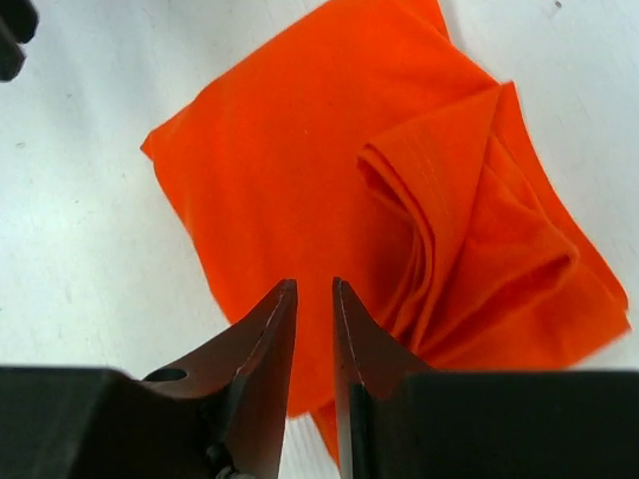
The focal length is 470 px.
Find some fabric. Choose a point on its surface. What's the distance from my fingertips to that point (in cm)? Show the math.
Where the fingertips would meet: pixel (313, 291), depth ≈ 14.9 cm
Fabric: pixel (392, 135), depth ≈ 19.5 cm
Forward = object depth − fingertip depth = 19.5 − 14.9 = 4.6 cm
Right of the fingertips ≈ 3.1 cm
Down from the fingertips ≈ -6.1 cm
Total distance = √(forward² + right² + down²) = √(4.6² + 3.1² + (-6.1)²) = 8.2 cm
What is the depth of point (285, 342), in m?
0.114
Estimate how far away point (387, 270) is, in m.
0.211
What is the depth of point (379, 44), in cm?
22.5
